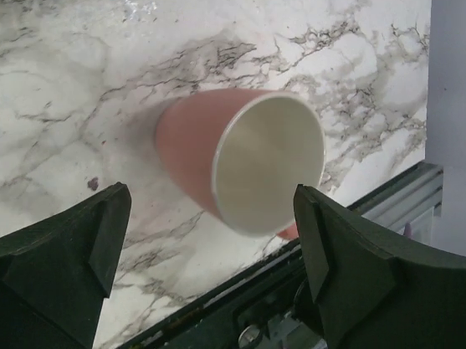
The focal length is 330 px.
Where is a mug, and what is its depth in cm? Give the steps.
Location: (276, 141)
Edges: (159, 156), (323, 167)
Size in pixels = √((323 − 159)² + (167 − 156)²) = 164 px
True size ≈ 11.3 cm
Distance = focal length × true size ÷ size in pixels = 330 × 11.3 ÷ 164 = 22.7 cm
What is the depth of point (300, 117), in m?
0.193
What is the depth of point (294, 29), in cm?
30.2
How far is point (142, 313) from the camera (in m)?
0.273
